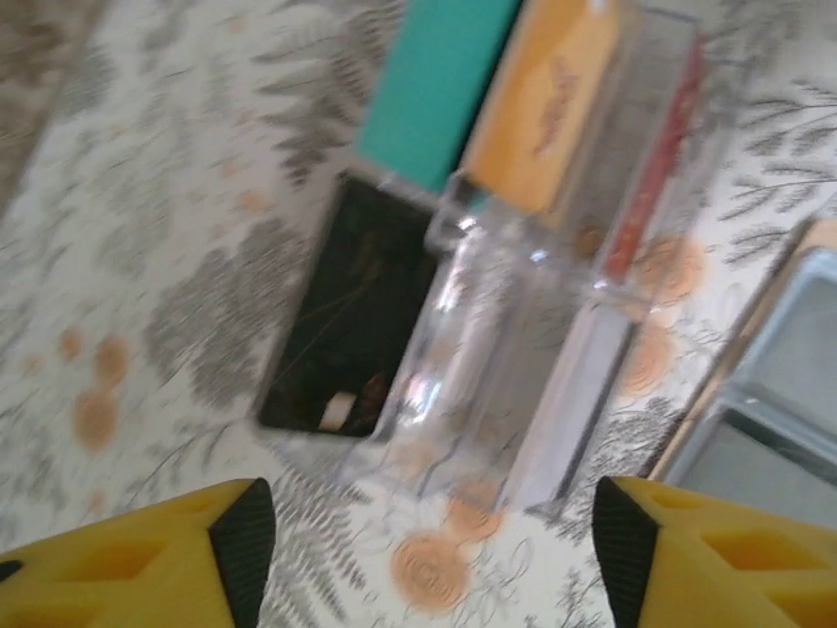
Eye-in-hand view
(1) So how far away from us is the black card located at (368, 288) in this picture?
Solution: 16.8 centimeters
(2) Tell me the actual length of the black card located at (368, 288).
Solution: 8.2 centimeters
